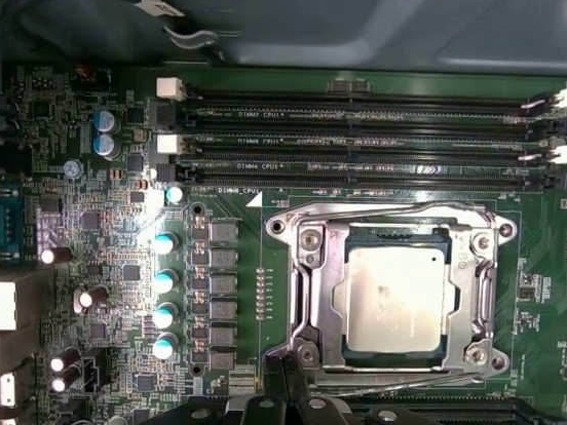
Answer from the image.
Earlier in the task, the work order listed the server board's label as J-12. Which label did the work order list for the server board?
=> The work order listed the label J-12.
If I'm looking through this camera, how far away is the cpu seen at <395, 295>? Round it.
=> approximately 16 cm
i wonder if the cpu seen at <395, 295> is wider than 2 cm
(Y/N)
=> Y
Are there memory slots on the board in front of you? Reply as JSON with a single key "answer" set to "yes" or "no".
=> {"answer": "yes"}
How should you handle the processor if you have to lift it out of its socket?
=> Release the metal retention frame first, then lift the processor straight up by its edges without touching the contacts underneath.
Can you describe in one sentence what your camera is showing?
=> I'm looking down at a green circuit board with a silver processor in a metal socket frame, long dark memory slots above it, and many small electronic components to the left.
